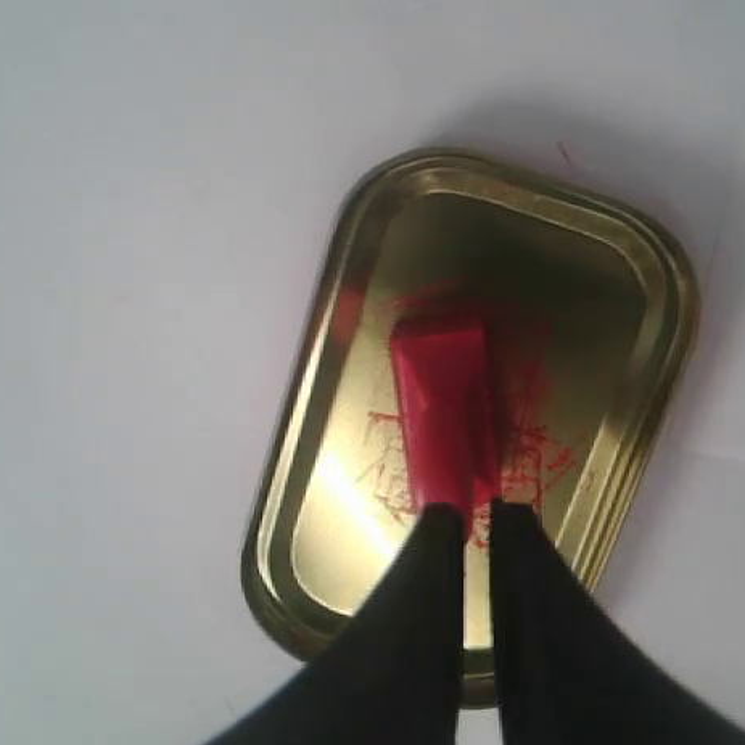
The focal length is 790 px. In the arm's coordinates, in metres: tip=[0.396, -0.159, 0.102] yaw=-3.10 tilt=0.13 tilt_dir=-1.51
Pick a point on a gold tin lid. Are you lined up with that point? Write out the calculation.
Gold tin lid: pixel (584, 285)
Where the gripper would land: (474, 456)
Error right in the picture ≈ 0.026 m
Error up in the picture ≈ 0.031 m
Picture right, in the arm's axes = (cos(yaw), sin(yaw)) = (cos(-3.10), sin(-3.10)) = (-0.999, -0.042)
Picture up, in the arm's axes = (-sin(yaw), cos(yaw)) = (0.042, -0.999)
Move = error right × picture right + error up × picture up = 0.026 × (-0.999, -0.042) + 0.031 × (0.042, -0.999) = (-0.025, -0.032) m
Goal = tip + move = (0.396, -0.159) + (-0.025, -0.032) = (0.371, -0.191) m
Distance to move = √((-0.025)² + (-0.032)²) = 0.041 m
Lined up (within 0.02 m)? 0.041 ≥ 0.02, so no
